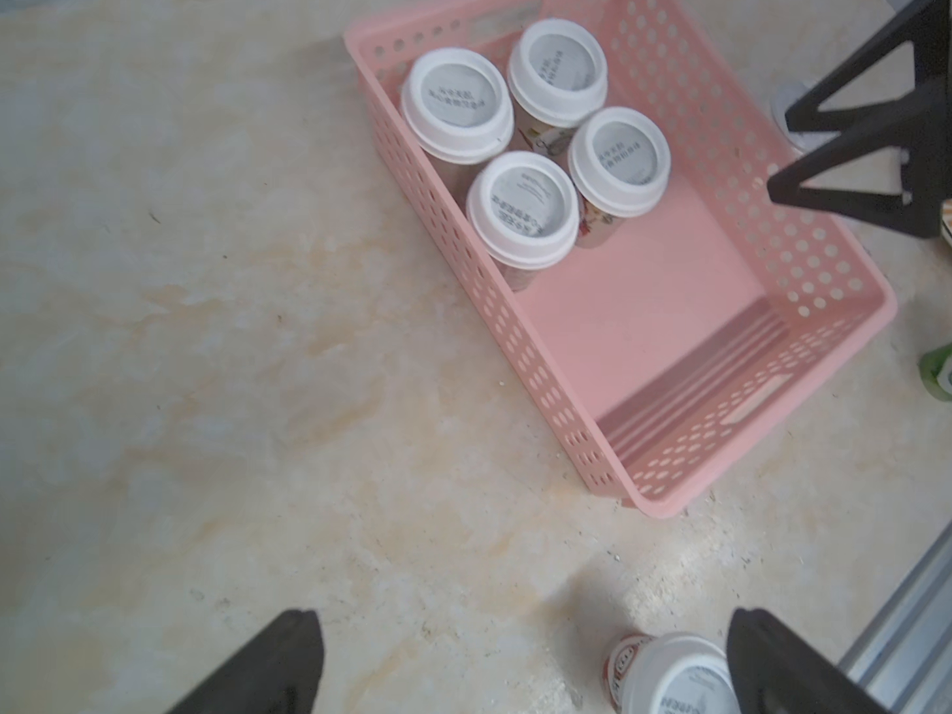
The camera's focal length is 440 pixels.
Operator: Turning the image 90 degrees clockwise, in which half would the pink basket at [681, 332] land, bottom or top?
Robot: bottom
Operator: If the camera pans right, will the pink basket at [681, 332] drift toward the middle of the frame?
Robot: yes
